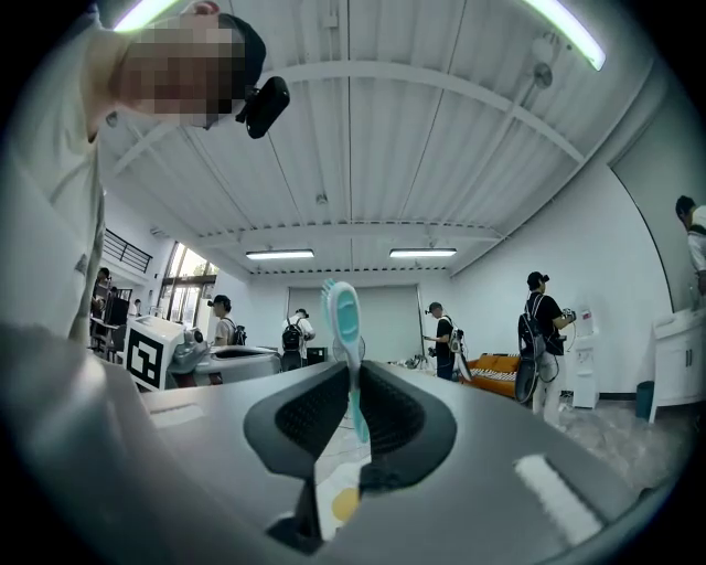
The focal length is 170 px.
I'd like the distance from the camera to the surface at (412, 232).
229cm
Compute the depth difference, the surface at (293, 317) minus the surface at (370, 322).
-121cm
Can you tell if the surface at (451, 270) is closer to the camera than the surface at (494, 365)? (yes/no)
No
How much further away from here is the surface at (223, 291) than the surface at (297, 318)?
129cm
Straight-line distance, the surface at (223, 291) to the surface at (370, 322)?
408cm
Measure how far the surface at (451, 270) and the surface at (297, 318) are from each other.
374cm
